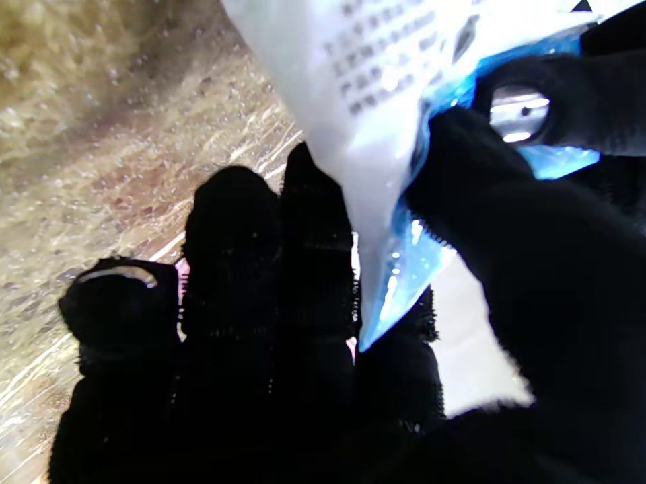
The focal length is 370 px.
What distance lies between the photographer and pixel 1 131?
0.230 feet

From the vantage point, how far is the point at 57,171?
3.49 inches

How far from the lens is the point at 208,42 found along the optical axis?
0.306ft

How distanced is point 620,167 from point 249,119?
12.7cm

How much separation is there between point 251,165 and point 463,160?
117 mm

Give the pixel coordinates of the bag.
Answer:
[386, 87]

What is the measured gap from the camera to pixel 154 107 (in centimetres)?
9.7

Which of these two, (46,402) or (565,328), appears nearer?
(565,328)

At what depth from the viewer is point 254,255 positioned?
0.248ft

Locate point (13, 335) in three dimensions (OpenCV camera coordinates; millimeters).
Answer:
(-118, 36, 134)

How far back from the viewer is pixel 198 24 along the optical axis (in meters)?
0.09

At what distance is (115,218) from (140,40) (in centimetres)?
6.6

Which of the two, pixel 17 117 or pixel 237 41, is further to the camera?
pixel 237 41

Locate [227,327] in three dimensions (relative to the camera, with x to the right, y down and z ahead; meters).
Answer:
(-0.021, 0.019, 0.079)

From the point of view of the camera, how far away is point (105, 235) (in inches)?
5.02

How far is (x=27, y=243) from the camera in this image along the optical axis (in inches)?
3.96

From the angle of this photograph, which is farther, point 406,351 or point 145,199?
point 145,199
